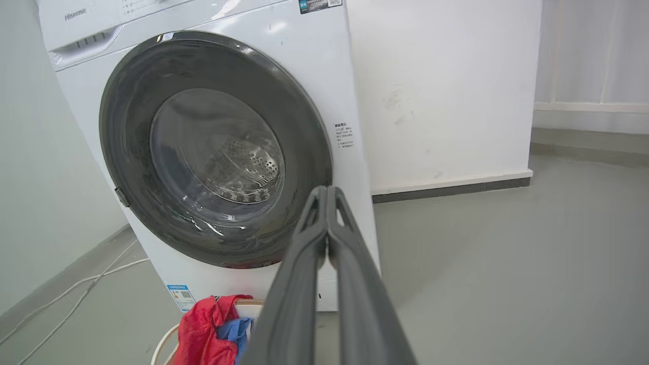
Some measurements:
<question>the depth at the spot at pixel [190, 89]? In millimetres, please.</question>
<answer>466 mm</answer>
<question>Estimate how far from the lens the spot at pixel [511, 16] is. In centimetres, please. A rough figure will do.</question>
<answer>82 cm</answer>
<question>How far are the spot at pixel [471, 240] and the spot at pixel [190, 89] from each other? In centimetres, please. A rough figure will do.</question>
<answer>92 cm</answer>
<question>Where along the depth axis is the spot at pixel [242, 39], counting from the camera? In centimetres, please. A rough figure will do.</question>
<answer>42 cm</answer>
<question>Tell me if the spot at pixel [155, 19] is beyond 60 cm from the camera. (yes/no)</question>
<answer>no</answer>
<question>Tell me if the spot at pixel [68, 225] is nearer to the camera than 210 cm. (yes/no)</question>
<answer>yes</answer>
